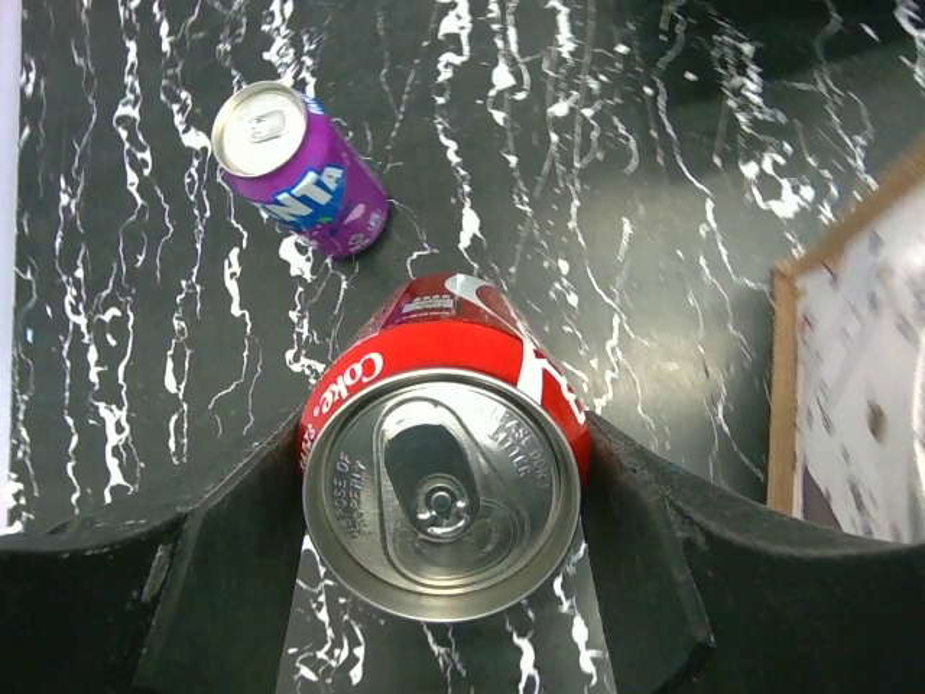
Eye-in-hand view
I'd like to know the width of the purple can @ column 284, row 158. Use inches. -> 2.3in
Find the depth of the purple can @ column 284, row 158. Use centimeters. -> 28.1cm
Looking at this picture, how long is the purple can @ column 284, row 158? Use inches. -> 4.6in
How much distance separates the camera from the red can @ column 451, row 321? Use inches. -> 4.7in
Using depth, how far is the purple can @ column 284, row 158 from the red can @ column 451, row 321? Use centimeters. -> 20.3cm
